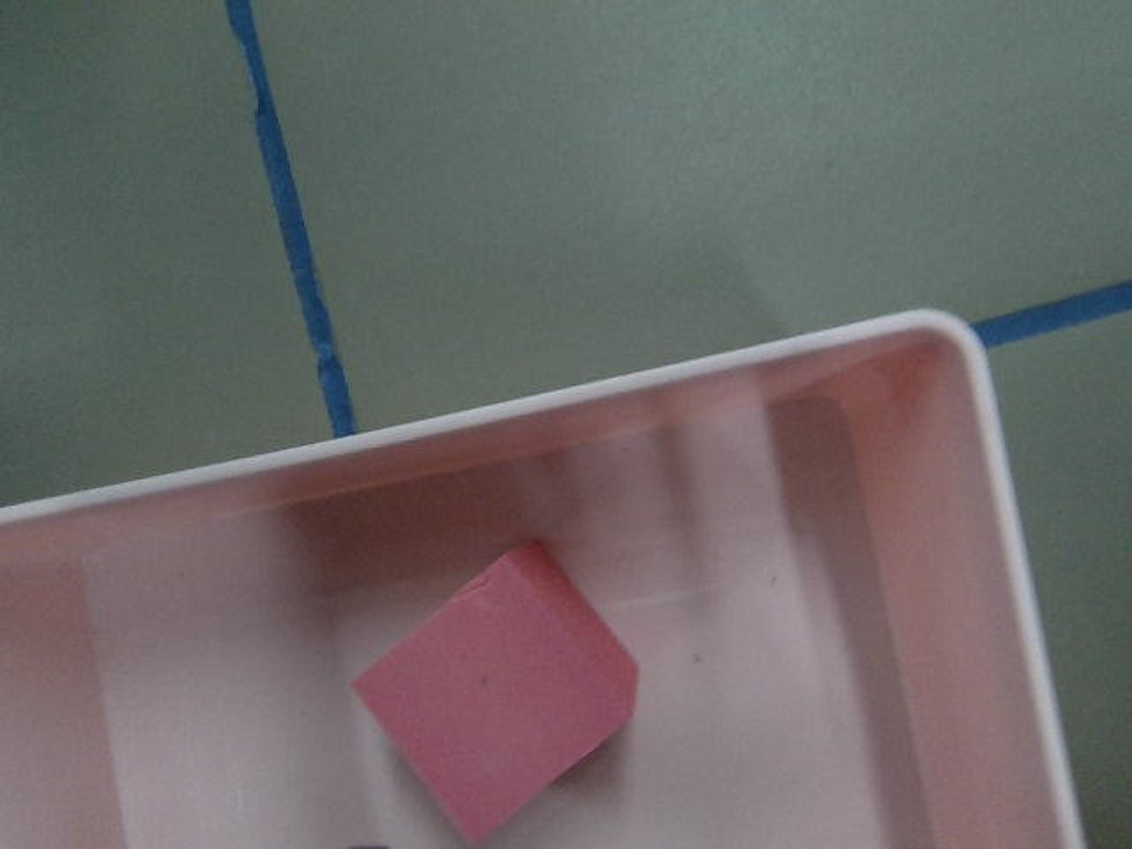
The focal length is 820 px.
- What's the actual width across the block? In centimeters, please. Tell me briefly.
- About 7.9 centimeters across.
